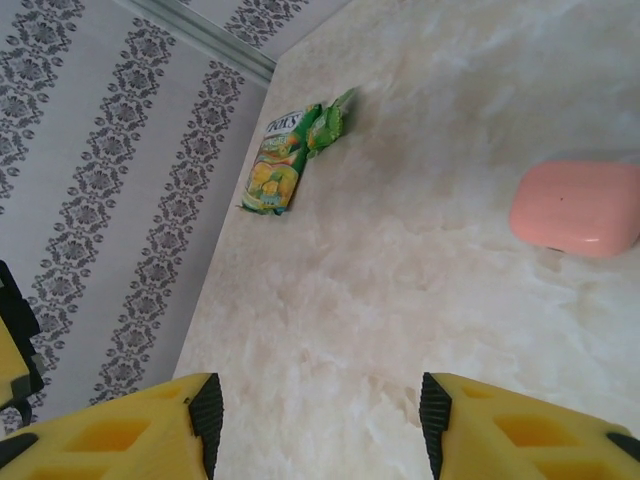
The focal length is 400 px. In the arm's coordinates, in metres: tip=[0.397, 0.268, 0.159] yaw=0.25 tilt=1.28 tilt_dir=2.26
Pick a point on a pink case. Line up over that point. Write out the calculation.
Pink case: pixel (574, 207)
Spot straight below the gripper: (601, 440)
Gap right in the picture ≈ 0.034 m, ignoring height (the point only appears left of the landing spot because of the viewpoint)
Gap up in the picture ≈ 0.092 m
Picture right, in the arm's axes = (cos(yaw), sin(yaw)) = (cos(0.25), sin(0.25)) = (0.969, 0.247)
Picture up, in the arm's axes = (-sin(yaw), cos(yaw)) = (-0.247, 0.969)
Move = gap right × picture right + gap up × picture up = 0.034 × (0.969, 0.247) + 0.092 × (-0.247, 0.969) = (0.010, 0.098) m
Target = tip + move = (0.397, 0.268) + (0.010, 0.098) = (0.407, 0.366) m
Length of the move = √(0.010² + 0.098²) = 0.099 m
Lined up already (within 0.02 m)? 0.099 ≥ 0.02, so no
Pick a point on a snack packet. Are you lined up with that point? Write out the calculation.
Snack packet: pixel (281, 160)
Spot straight below the gripper: (601, 440)
Gap right in the picture ≈ -0.236 m
Gap up in the picture ≈ 0.344 m
Picture right, in the arm's axes = (cos(yaw), sin(yaw)) = (cos(0.25), sin(0.25)) = (0.969, 0.247)
Picture up, in the arm's axes = (-sin(yaw), cos(yaw)) = (-0.247, 0.969)
Move = gap right × picture right + gap up × picture up = -0.236 × (0.969, 0.247) + 0.344 × (-0.247, 0.969) = (-0.314, 0.275) m
Target = tip + move = (0.397, 0.268) + (-0.314, 0.275) = (0.083, 0.543) m
Length of the move = √((-0.314)² + 0.275²) = 0.417 m
Lined up (within 0.02 m)? 0.417 ≥ 0.02, so no
